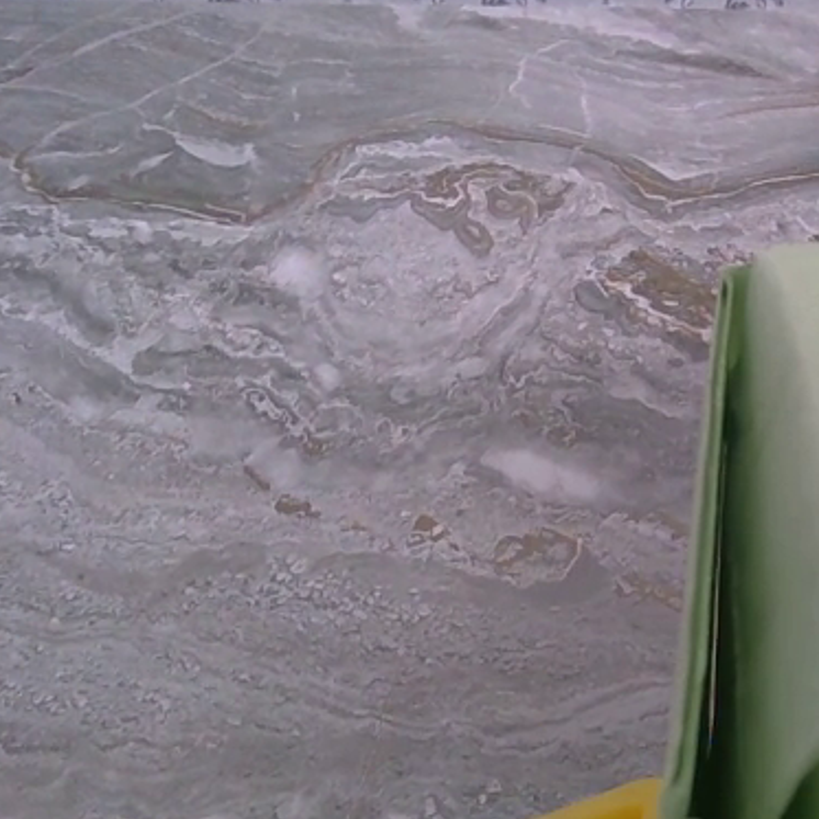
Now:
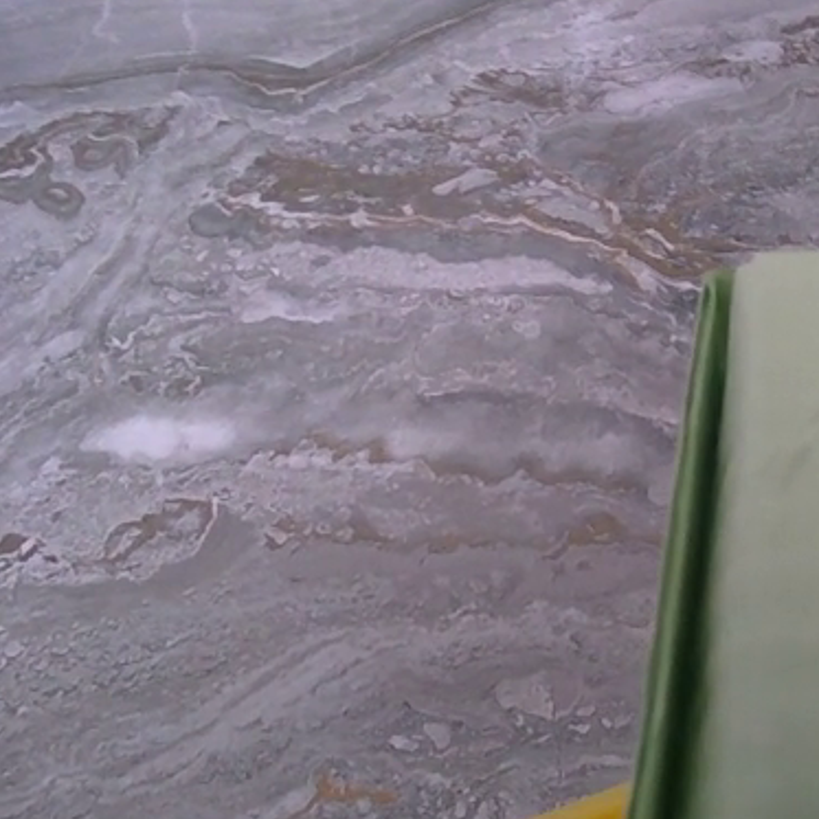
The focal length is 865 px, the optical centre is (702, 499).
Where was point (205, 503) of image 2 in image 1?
[572, 541]
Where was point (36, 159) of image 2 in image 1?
[458, 194]
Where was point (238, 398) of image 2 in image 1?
[603, 460]
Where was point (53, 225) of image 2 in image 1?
[469, 258]
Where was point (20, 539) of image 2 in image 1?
[432, 522]
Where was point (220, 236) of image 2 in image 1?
[598, 312]
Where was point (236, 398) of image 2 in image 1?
[601, 460]
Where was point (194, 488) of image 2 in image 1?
[564, 525]
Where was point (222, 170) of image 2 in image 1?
[603, 253]
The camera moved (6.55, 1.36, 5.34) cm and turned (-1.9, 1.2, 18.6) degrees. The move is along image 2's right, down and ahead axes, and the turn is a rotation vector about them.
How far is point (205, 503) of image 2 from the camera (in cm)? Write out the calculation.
Match in image 1: (572, 541)
Lens distortion: small
Corrected for the turn = (572, 541) rotated by (1.9, -1.2, -18.6) degrees = (570, 555)
Disparity in x = 570 − 205 = 365 px
Pixels from centre = 570 − 702 = -132 px
Depth = (focal length × move right − pixels from centre × move ahead) / disparity = (865 × 6.55 − (-132) × 5.34) / 365 = (5665.75 − (-704.88)) / 365 = 6370.63 / 365 = 17.5 cm
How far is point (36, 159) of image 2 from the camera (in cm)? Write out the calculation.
Match in image 1: (458, 194)
Lens distortion: too large to triangulate
Depth ≈ 24.0 cm
